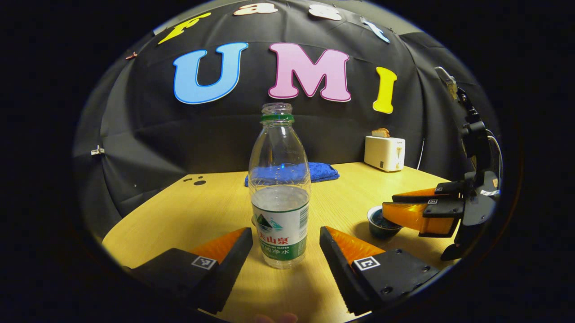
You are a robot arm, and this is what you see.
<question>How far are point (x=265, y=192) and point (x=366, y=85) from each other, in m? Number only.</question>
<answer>0.715</answer>
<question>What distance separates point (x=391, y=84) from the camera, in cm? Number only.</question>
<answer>52.3</answer>
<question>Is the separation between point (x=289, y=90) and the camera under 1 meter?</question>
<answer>Yes.</answer>
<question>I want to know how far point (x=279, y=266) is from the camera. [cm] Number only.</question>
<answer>14.6</answer>
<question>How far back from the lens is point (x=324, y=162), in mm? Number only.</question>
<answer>660</answer>
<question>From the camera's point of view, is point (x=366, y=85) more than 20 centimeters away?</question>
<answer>Yes.</answer>
